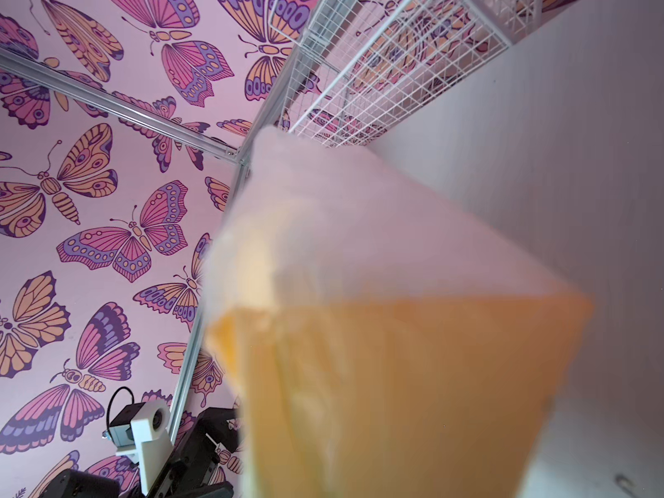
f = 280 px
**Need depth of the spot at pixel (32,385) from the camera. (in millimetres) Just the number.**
663

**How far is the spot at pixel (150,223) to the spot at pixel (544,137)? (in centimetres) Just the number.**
85.8

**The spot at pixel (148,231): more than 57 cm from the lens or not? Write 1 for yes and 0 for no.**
1

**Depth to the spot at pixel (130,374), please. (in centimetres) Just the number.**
73.7

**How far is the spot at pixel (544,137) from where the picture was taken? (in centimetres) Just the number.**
11.8

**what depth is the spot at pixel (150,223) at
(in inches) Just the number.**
30.0

